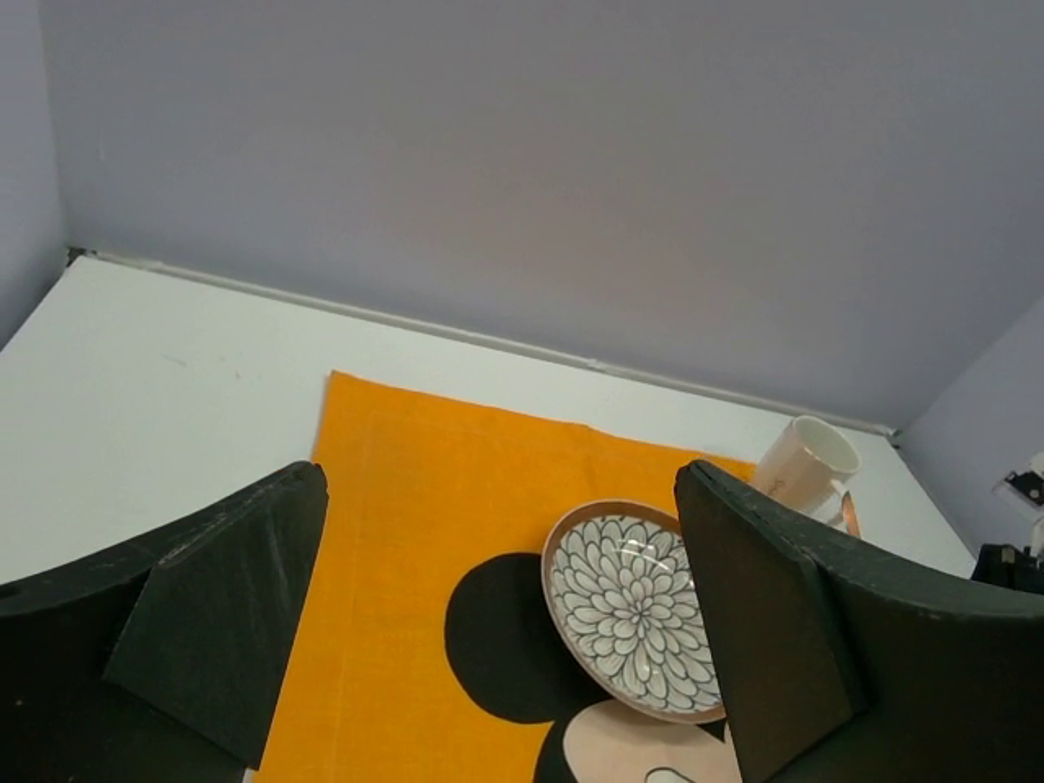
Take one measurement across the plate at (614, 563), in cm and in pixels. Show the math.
Real size ≈ 18.9 cm
Opposite edges: (596, 501), (651, 714)
Apparent size = sqrt((651 - 596)^2 + (714 - 501)^2) = 220 px
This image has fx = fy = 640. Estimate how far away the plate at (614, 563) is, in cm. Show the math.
Distance = focal length * real size / apparent size = 640 * 18.9 / 220 = 55.0 cm
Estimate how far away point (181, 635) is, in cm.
8.8
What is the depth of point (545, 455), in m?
0.67
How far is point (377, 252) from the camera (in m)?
0.72
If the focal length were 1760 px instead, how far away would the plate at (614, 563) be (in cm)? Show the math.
Distance = focal length * real size / apparent size = 1760 * 18.9 / 220 = 151.2 cm
